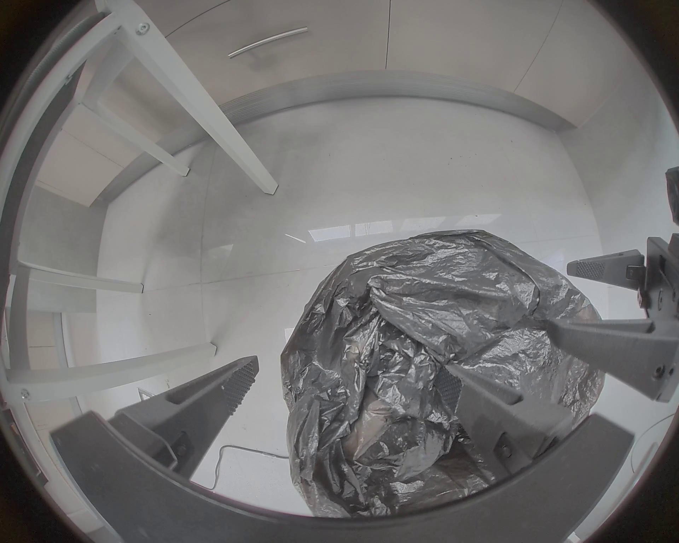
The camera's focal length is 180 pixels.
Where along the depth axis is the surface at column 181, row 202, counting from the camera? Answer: 38.9 centimeters
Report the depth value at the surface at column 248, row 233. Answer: 35.5 centimeters
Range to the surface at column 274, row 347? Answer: 32.1 centimeters
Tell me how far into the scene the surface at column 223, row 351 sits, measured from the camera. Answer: 32.7 centimeters
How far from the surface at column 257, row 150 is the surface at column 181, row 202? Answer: 25.9 centimeters
